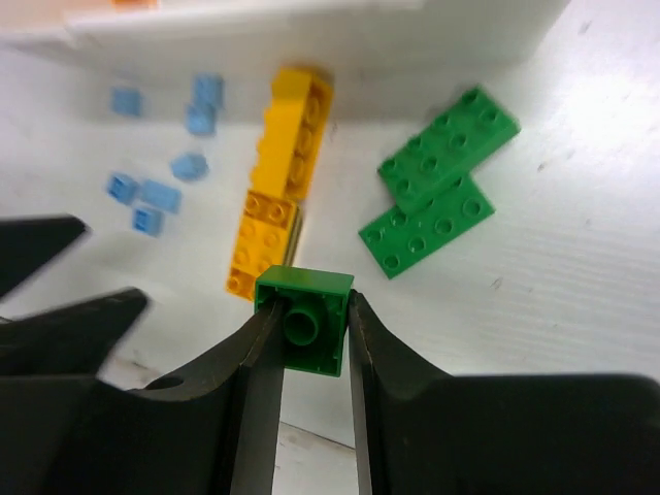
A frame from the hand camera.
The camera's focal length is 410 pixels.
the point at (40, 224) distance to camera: 0.203 m
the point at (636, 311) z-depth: 0.185 m
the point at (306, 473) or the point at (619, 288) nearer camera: the point at (619, 288)
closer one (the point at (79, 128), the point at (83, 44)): the point at (83, 44)
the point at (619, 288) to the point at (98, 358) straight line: 0.238 m
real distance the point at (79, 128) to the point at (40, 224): 0.132 m
